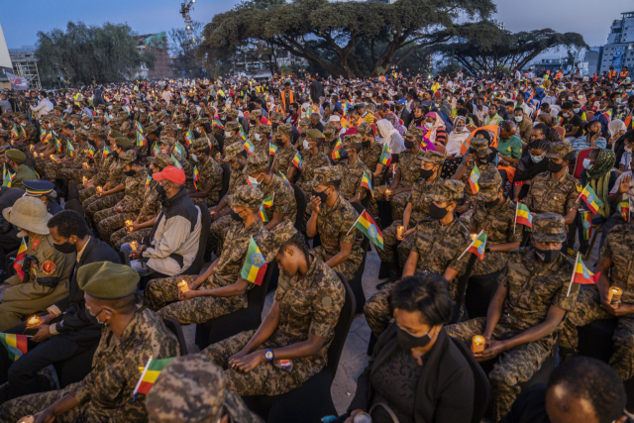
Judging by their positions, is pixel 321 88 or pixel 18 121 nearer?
pixel 18 121

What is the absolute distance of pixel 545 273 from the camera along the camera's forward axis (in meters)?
2.86

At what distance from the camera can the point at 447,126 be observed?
30.9 ft

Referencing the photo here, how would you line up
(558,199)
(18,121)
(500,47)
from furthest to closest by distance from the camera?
1. (500,47)
2. (18,121)
3. (558,199)

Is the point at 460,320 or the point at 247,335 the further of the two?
the point at 460,320

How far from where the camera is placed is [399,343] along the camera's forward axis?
2.06m

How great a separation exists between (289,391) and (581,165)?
18.4ft

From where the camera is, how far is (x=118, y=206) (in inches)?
236

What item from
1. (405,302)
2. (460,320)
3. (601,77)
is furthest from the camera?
(601,77)

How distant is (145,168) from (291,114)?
7582 millimetres

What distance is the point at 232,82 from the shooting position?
38.2 m

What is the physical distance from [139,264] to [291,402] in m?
2.53

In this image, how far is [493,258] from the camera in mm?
3953

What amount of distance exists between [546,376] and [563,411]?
1278mm

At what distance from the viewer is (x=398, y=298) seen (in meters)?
2.03

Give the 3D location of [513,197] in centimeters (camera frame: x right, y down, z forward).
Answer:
(291, -21, 577)

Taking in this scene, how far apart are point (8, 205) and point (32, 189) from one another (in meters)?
0.75

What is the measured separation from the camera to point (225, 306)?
347 cm

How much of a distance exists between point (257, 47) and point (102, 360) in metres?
40.0

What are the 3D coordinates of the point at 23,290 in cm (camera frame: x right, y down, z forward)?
(-265, 71, 351)

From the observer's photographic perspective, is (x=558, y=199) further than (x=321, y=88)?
No

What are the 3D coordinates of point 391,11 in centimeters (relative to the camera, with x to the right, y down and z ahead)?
(675, -1806, 3512)

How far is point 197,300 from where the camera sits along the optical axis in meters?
3.48
